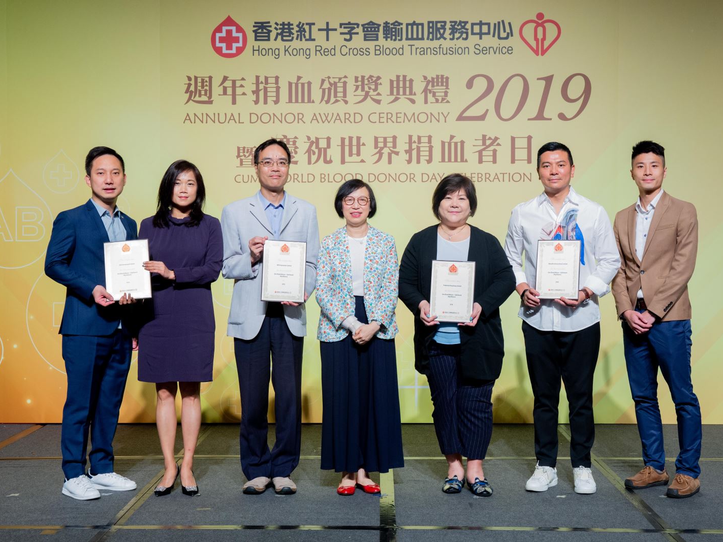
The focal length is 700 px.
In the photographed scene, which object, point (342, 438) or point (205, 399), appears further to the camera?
point (205, 399)

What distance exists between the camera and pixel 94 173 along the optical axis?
10.9 feet

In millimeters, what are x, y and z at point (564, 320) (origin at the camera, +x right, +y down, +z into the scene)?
(949, 233, 3287)

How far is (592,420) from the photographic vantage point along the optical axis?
11.0ft

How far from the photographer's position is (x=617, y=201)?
4.80 metres

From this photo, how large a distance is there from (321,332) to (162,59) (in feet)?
8.70

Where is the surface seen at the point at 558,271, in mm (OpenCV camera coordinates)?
(908, 0, 3244)

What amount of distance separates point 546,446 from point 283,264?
5.08ft

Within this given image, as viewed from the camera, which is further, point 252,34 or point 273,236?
point 252,34

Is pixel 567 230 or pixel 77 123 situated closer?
pixel 567 230

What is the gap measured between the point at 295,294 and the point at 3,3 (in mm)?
3341

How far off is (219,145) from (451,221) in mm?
2212

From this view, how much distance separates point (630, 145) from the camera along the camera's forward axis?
4800mm

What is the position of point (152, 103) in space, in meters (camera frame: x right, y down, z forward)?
(-1.44, -1.15, 4.86)

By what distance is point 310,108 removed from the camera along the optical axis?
4.85 m

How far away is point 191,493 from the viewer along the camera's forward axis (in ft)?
10.9

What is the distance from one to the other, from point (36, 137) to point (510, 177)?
329 centimetres

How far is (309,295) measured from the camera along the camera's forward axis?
10.9ft

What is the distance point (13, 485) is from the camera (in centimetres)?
351

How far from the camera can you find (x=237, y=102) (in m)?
4.85

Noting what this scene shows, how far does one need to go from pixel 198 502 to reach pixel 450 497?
1.17m
